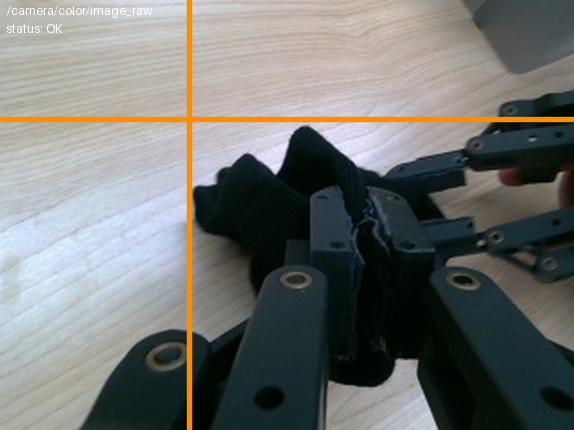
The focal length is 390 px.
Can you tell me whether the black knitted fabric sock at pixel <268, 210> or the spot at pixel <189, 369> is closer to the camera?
the spot at pixel <189, 369>
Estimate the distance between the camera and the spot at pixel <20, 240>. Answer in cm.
about 15.3 cm
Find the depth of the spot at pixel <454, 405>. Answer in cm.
about 6.5 cm
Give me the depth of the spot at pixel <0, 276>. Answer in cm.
about 14.8 cm
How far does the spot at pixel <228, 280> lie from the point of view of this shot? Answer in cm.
about 17.1 cm
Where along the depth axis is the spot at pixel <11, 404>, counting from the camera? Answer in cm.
about 13.8 cm
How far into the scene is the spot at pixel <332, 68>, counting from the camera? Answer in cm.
about 22.3 cm
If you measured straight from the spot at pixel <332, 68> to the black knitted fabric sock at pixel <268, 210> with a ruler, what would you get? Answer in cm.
about 14.5 cm
